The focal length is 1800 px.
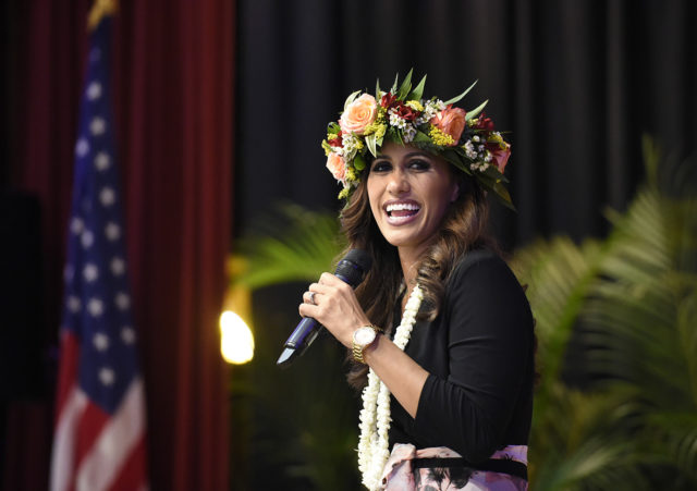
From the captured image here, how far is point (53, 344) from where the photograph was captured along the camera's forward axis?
9.11 metres

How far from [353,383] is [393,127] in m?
0.57

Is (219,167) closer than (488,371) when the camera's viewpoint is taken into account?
No

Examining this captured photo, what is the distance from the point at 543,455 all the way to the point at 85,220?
8.45 feet

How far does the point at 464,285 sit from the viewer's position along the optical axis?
115 inches

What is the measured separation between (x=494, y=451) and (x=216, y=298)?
5.58m

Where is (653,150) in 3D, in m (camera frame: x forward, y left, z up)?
(7.11, -1.21, 0.37)

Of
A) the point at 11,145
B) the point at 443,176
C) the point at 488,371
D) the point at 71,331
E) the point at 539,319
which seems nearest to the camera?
the point at 488,371

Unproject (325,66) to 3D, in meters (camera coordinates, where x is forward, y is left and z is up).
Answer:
(8.20, 0.11, 0.81)

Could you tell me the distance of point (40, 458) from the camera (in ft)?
29.8

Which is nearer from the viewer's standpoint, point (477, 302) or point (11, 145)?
point (477, 302)

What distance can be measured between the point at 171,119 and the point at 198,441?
5.22ft

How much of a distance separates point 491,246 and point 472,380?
1.70ft

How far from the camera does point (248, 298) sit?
27.9ft

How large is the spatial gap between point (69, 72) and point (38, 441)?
1910 mm

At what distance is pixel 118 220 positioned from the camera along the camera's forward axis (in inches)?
320

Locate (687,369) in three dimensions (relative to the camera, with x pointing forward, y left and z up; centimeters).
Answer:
(626, -118, -43)

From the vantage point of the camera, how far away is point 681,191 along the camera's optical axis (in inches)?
276

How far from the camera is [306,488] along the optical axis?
8.24 meters

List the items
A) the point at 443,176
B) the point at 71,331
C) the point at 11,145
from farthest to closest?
the point at 11,145, the point at 71,331, the point at 443,176

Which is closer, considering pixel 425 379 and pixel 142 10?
pixel 425 379

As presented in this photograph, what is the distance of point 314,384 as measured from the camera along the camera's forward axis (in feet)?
25.0

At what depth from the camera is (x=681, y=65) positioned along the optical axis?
7570 mm
